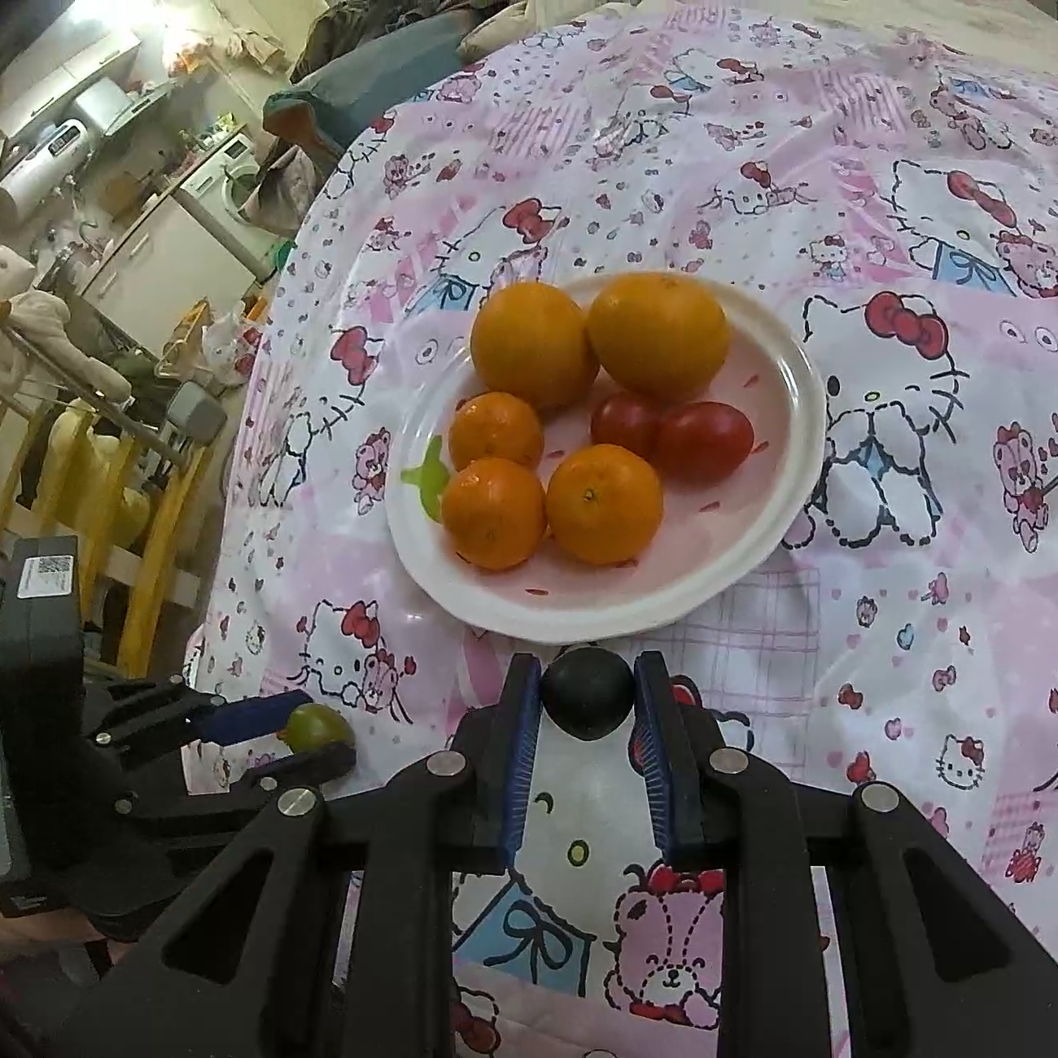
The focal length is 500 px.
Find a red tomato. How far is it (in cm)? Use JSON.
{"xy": [704, 442], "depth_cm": 18.8}
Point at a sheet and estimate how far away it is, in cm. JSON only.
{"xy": [1003, 615], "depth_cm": 13.5}
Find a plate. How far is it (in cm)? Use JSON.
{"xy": [722, 531], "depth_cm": 18.6}
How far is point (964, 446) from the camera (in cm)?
15.8
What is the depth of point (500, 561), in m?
0.194
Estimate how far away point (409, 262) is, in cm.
32.6
